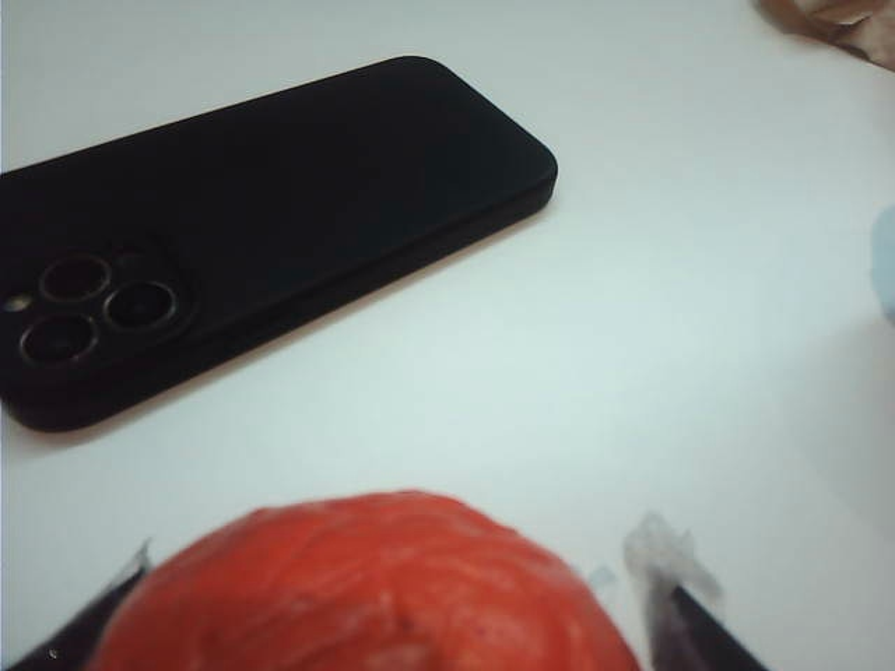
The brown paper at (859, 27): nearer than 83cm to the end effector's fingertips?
Yep
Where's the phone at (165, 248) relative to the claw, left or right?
Left
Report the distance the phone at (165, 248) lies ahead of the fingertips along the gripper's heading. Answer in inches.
3in
